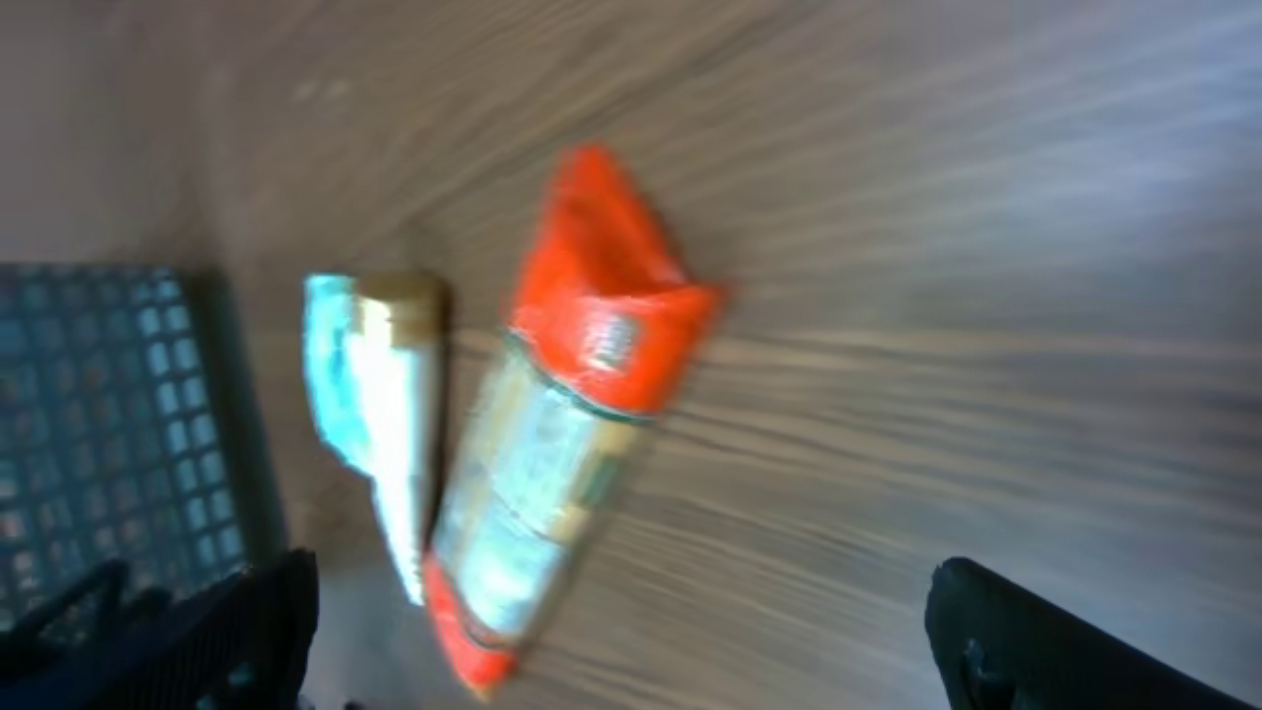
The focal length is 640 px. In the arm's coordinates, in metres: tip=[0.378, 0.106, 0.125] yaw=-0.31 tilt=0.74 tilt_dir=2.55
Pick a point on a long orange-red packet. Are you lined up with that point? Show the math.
Long orange-red packet: pixel (557, 426)
Where the gripper would land if it went straight down: (921, 388)
Offset right in the picture ≈ -0.127 m
Offset up in the picture ≈ -0.034 m
Picture right, in the arm's axes = (cos(yaw), sin(yaw)) = (cos(-0.31), sin(-0.31)) = (0.952, -0.305)
Picture up, in the arm's axes = (-sin(yaw), cos(yaw)) = (0.305, 0.952)
Move = offset right × picture right + offset up × picture up = -0.127 × (0.952, -0.305) + (-0.034) × (0.305, 0.952) = (-0.131, 0.006) m
Target = tip + move = (0.378, 0.106) + (-0.131, 0.006) = (0.247, 0.112) m
Length of the move = √((-0.131)² + 0.006²) = 0.131 m
Lined up (within 0.02 m)? 0.131 ≥ 0.02, so no
